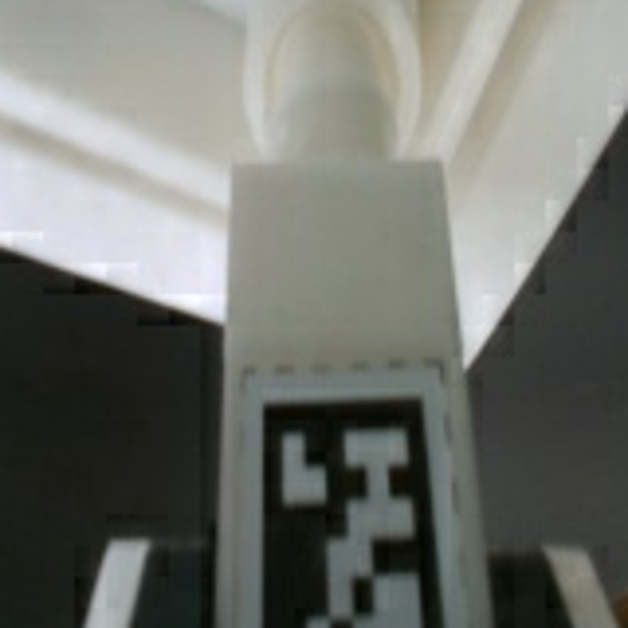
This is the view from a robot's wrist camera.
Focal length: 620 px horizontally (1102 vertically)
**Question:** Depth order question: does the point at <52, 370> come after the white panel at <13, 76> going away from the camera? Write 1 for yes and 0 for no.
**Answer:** 1

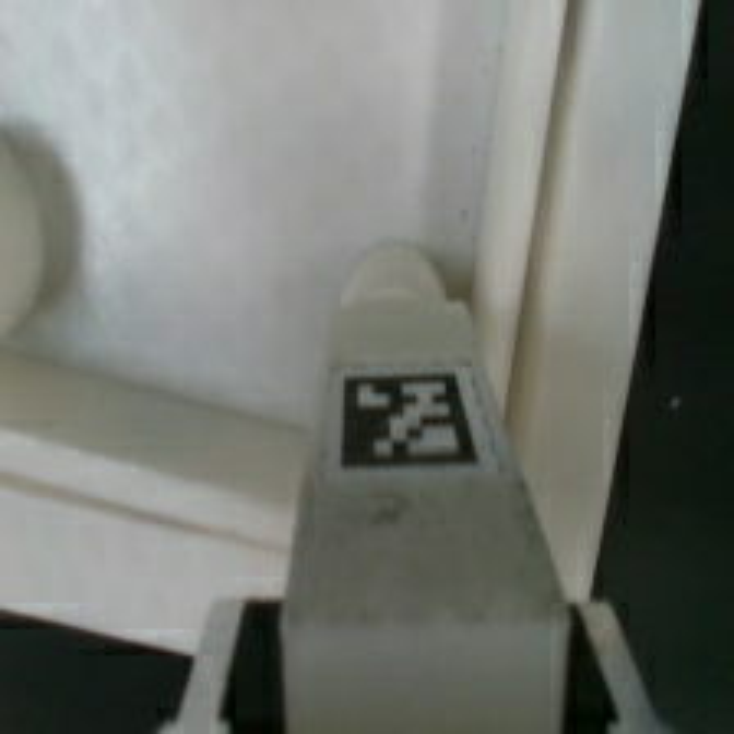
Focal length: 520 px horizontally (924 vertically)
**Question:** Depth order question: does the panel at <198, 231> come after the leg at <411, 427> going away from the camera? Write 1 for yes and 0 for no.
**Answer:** 1

